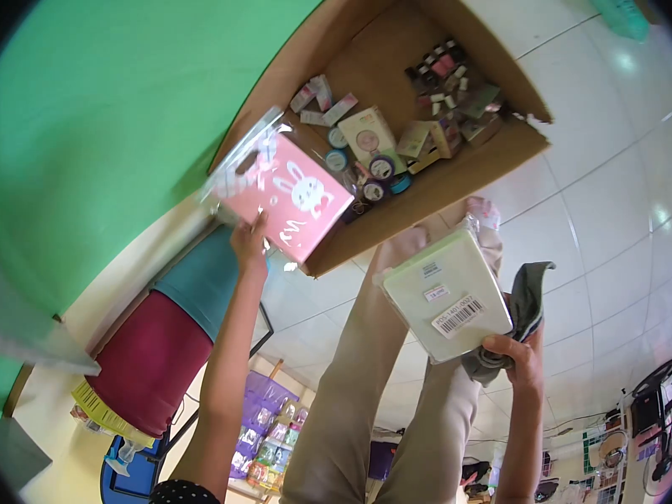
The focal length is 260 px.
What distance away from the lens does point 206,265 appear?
741mm

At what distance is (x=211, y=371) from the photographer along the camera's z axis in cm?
27.2

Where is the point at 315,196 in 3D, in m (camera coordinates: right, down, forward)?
(-0.035, -0.092, 0.423)

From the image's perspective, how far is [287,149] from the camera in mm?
396

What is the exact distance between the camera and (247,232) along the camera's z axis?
389 millimetres

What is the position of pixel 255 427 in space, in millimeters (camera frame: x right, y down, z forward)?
(-465, 997, 1180)

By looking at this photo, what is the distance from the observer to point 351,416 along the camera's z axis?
1.079 feet

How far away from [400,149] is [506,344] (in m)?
0.410

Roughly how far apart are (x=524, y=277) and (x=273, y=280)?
1.040 m

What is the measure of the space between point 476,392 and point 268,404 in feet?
4.286

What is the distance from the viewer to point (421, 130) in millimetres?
434

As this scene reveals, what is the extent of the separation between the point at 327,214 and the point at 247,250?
0.145 m

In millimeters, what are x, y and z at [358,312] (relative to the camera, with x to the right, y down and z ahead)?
(39, 106, 448)

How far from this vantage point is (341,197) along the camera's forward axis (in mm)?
436

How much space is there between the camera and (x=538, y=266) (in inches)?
7.52

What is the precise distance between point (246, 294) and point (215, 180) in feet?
0.601

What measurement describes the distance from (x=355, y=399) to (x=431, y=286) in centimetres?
23.9

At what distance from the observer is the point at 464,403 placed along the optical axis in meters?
0.292
